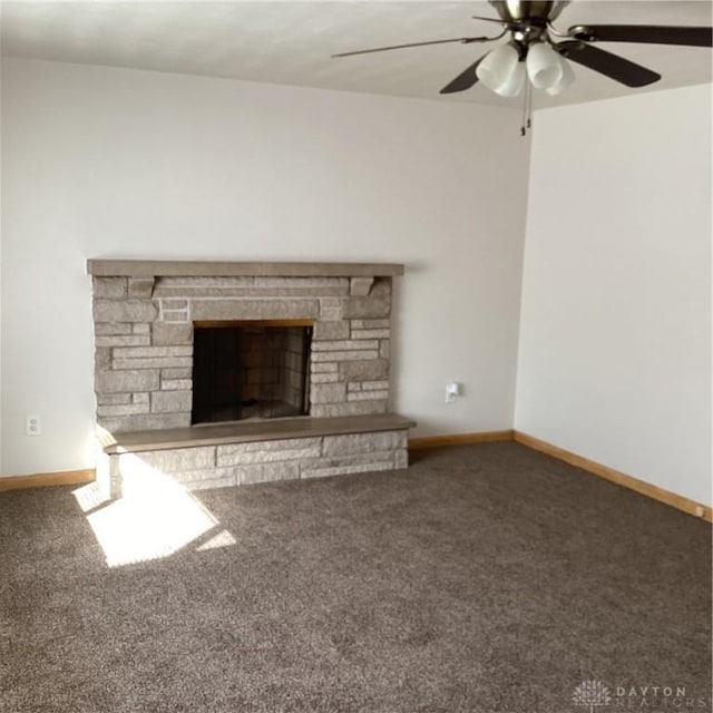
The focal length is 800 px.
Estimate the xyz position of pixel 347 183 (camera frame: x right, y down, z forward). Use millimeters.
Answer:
(-56, -1028, 4746)

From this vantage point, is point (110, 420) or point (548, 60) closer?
point (548, 60)

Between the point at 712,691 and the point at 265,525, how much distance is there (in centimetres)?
201

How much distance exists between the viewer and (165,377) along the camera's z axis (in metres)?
4.34

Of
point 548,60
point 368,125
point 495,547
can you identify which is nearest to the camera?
point 548,60

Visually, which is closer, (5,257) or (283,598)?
(283,598)

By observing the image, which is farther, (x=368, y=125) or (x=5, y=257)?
(x=368, y=125)

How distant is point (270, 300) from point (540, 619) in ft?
7.64

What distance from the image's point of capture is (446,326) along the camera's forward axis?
17.0ft

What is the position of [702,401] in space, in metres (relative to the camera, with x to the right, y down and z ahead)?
(1.79, 0.23, 4.13)

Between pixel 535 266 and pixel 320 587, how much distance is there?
291 centimetres

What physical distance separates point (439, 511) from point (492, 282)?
1824 millimetres

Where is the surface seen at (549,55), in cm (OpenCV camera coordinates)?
(56, -87, 231)

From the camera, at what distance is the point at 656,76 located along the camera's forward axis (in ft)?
8.34

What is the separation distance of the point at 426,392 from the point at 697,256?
72.8 inches

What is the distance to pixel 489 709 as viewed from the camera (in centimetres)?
246

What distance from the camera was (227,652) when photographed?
8.86ft

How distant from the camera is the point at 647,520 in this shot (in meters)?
4.09

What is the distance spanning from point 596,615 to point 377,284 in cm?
239

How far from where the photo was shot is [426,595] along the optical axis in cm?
318

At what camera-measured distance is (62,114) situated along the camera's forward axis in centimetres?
404

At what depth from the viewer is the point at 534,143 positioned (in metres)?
5.24

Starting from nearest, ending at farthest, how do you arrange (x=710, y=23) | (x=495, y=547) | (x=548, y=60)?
(x=548, y=60), (x=710, y=23), (x=495, y=547)
